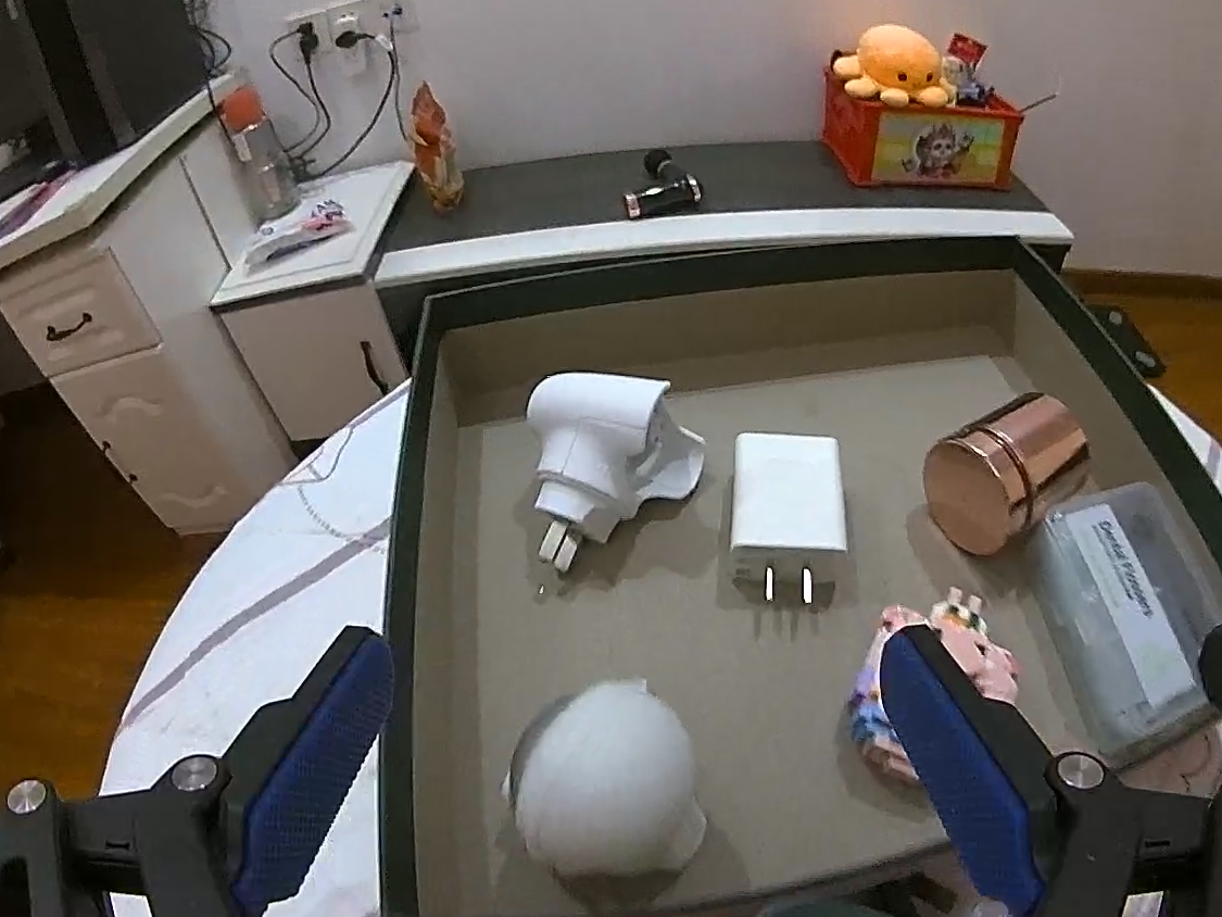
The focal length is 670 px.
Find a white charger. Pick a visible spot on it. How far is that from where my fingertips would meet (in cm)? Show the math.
Where the fingertips would meet: at (629, 622), depth ≈ 13.1 cm
White charger: at (788, 494), depth ≈ 22.5 cm
Forward = object depth - fingertip depth = 22.5 - 13.1 = 9.4 cm
Right of the fingertips ≈ 5.4 cm
Down from the fingertips ≈ -1.9 cm
Straight-line distance = sqrt(forward^2 + right^2 + down^2) = sqrt(9.4^2 + 5.4^2 + (-1.9)^2) = 11.0 cm
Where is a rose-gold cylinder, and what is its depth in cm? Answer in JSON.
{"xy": [1011, 465], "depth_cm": 20.1}
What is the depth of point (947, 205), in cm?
99.7
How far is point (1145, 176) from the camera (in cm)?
119.7
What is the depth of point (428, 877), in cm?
14.1
